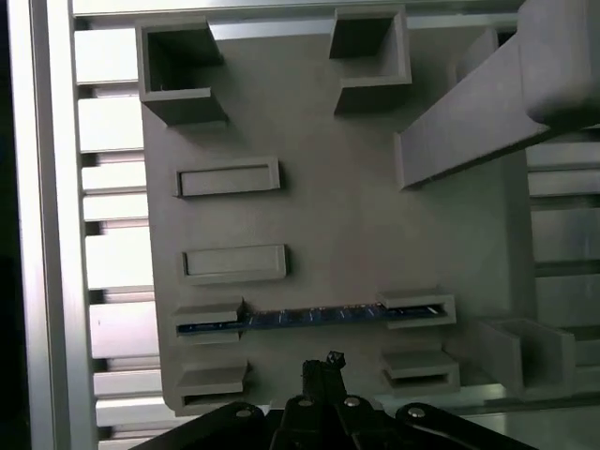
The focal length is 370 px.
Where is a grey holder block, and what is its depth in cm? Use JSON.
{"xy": [211, 266], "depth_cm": 19.9}
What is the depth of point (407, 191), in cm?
21.1
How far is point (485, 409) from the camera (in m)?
0.219
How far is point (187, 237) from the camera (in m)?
0.208
